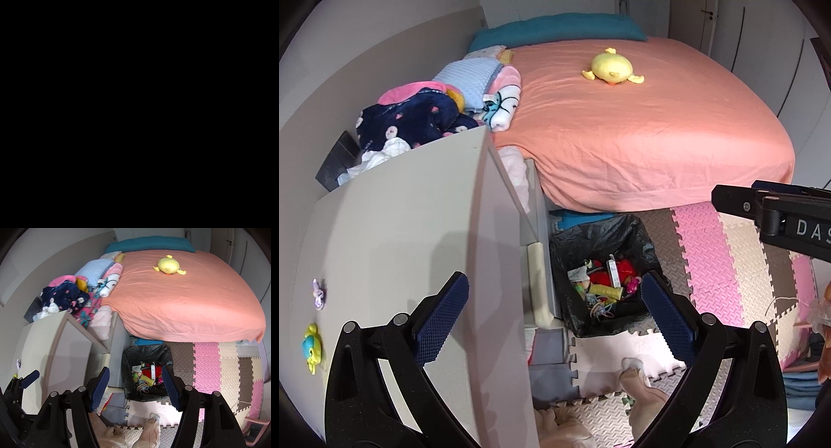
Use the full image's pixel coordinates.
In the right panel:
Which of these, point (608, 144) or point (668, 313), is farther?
point (608, 144)

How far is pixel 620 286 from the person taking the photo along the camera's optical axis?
2.411 feet

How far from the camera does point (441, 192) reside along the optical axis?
17.9 centimetres

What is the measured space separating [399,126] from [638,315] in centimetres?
79.9

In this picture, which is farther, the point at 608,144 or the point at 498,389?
the point at 608,144

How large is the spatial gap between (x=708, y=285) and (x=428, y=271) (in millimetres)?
1001

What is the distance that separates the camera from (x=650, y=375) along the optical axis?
613mm

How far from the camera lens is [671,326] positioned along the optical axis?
7.0cm

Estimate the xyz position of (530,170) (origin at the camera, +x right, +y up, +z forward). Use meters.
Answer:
(-0.076, 0.147, 0.603)

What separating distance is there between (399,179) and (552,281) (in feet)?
1.748

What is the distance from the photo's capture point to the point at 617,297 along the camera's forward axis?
27.05 inches

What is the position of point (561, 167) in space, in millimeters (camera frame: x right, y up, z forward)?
(16, 168, 658)

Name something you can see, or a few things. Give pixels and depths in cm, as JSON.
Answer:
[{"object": "yellow plush duck", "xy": [612, 67], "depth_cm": 67.5}, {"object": "black bag", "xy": [591, 234], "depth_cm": 71.4}, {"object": "salmon sheet", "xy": [641, 130], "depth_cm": 60.0}, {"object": "beige cabinet", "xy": [417, 258], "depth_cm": 14.9}]

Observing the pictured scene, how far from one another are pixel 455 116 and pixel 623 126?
0.488 m

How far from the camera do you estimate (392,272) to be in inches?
5.69

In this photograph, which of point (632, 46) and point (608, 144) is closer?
point (608, 144)

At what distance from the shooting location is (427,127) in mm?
350

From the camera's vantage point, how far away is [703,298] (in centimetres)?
71.1
